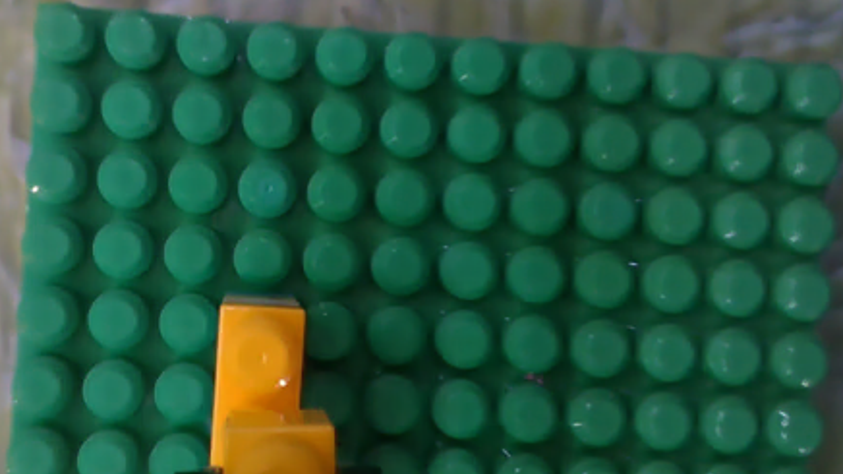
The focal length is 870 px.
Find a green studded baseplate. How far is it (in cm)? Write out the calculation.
Pixel: (530, 211)
Edge pixels: (26, 274), (813, 334)
Size in pixels = √((813 - 26)² + (334 - 274)²) = 789 px
Actual size ≈ 37.0 cm
Distance = focal length · actual size / size in pixels = 870 · 37.0 / 789 = 40.8 cm
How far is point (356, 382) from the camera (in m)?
0.401
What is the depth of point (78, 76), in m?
0.396
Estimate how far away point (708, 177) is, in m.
0.421
